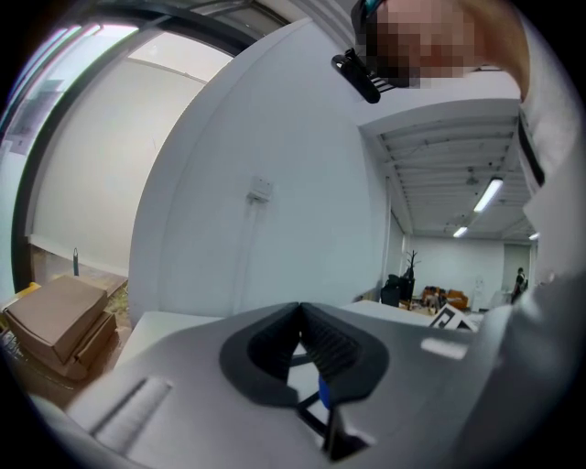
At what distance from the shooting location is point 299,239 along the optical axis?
0.670 metres

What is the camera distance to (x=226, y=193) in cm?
43.8

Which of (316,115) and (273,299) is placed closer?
(273,299)

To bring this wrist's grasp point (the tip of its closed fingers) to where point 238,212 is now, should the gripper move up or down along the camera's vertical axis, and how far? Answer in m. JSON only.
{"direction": "up", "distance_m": 0.135}

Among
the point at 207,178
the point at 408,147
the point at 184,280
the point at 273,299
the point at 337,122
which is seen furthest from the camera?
the point at 408,147

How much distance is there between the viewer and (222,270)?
1.439 feet

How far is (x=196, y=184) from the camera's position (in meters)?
0.369

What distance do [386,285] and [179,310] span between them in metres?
2.226

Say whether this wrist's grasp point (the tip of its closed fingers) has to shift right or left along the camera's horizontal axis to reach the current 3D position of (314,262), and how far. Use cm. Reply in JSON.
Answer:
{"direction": "right", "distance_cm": 9.7}

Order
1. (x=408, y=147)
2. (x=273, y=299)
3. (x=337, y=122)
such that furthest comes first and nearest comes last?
(x=408, y=147), (x=337, y=122), (x=273, y=299)

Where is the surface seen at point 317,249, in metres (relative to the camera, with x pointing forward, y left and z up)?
(0.759, -0.121, -0.083)

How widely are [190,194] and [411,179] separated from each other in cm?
319.4

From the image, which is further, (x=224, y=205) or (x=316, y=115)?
(x=316, y=115)

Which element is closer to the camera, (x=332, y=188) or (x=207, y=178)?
(x=207, y=178)

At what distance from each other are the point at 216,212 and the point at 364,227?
48.59 inches

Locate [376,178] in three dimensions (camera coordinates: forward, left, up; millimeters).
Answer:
(1554, -1046, 730)

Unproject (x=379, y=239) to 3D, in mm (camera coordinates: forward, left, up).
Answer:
(1627, -1090, -63)

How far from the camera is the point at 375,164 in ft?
5.102

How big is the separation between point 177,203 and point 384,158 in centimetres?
224.2

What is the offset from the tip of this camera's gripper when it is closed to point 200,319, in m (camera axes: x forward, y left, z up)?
(0.181, 0.260, -0.172)

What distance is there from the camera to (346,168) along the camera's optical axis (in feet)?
3.206

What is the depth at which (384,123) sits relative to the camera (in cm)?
104.4

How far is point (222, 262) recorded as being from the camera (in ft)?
1.434

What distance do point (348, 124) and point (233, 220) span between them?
1.342m

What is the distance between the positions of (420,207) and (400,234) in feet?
4.115

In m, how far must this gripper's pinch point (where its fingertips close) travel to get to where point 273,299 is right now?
0.528

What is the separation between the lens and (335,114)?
2.928 feet
